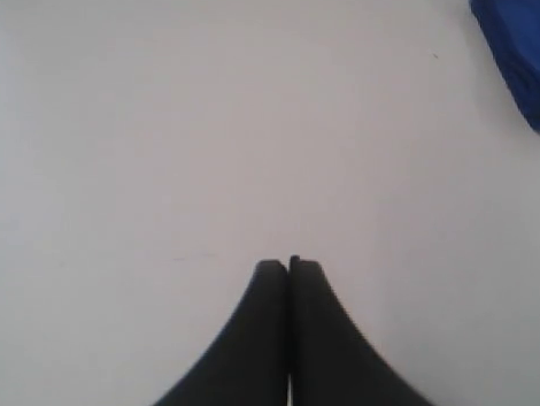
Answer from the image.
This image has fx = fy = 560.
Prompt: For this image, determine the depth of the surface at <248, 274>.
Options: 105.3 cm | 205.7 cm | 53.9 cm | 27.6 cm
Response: 27.6 cm

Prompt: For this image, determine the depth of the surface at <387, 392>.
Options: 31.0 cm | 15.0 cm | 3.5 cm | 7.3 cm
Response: 7.3 cm

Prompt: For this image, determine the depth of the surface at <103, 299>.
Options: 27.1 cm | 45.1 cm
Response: 27.1 cm

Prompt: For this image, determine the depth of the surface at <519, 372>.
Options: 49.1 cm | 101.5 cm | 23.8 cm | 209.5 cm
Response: 23.8 cm

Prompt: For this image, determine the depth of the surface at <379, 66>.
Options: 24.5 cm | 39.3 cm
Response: 39.3 cm

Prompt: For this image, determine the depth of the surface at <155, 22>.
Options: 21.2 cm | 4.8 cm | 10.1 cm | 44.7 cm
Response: 44.7 cm

